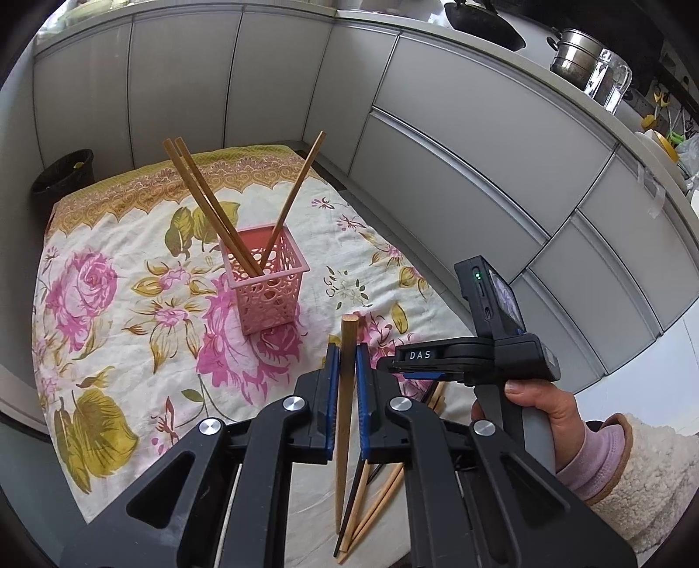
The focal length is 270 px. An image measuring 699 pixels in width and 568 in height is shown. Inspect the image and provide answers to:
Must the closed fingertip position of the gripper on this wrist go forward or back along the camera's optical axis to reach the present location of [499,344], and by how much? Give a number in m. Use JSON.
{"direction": "forward", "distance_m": 0.036}

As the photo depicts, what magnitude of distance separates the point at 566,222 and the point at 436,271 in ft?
1.658

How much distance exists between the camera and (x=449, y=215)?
763 mm

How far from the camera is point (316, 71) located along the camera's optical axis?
90.1 centimetres

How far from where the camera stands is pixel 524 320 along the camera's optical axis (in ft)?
2.191

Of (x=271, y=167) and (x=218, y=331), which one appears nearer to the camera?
(x=218, y=331)

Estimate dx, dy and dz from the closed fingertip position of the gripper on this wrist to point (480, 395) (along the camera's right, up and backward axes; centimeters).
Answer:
(10.2, -5.0, -5.0)

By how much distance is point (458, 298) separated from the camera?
0.886 m

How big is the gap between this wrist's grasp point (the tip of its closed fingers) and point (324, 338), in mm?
199

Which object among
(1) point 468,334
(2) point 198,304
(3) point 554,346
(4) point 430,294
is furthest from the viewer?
(3) point 554,346

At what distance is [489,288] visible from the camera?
0.193 metres

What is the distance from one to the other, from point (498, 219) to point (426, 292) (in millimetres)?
408

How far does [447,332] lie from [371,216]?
0.766m

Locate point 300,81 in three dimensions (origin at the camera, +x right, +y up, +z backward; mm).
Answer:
(-213, 882, -903)

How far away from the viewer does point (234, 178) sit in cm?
47.5

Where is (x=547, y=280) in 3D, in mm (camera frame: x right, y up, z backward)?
(527, 15, -579)

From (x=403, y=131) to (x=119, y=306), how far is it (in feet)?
2.861

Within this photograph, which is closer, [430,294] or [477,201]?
[430,294]

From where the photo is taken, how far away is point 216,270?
0.340 metres

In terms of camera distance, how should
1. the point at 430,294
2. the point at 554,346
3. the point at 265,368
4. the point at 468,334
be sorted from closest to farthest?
the point at 265,368, the point at 468,334, the point at 430,294, the point at 554,346

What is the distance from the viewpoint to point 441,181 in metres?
0.737

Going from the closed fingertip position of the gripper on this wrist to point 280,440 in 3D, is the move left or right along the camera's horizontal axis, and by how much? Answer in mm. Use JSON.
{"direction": "left", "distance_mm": 17}

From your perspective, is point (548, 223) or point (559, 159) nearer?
point (559, 159)

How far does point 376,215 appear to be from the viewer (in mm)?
1060

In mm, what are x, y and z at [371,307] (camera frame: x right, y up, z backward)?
(30, -30, -368)

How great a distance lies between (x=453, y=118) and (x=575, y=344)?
0.729 metres

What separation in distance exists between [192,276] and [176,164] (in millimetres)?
172
